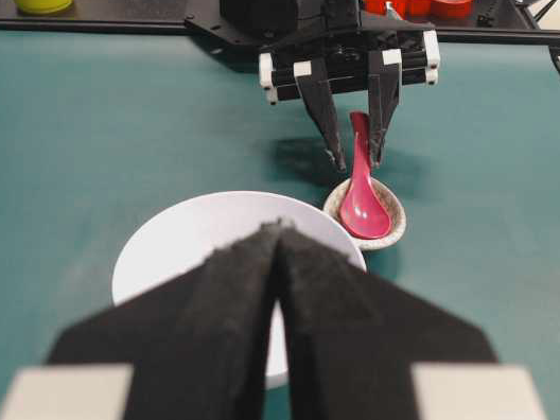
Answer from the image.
depth excess of the point at 262,120 over the point at 31,226	12 cm.
the point at 170,79 z-depth	67 cm.
true distance the point at 313,193 to the point at 388,165	8 cm.
the point at 388,165 observed depth	58 cm.
